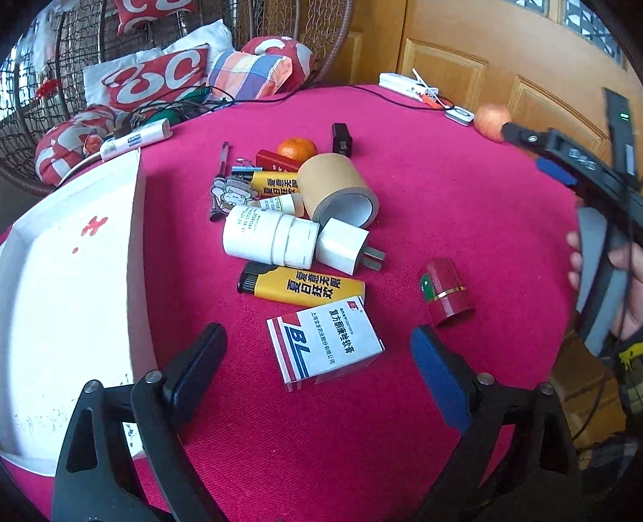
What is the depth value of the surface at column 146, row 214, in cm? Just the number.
19.8
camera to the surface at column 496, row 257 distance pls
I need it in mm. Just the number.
186
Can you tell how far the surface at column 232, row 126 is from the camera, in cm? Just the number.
31.9
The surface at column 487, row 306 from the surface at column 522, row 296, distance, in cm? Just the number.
5.0
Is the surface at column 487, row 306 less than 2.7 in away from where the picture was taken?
No.
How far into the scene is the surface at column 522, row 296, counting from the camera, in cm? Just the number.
16.1
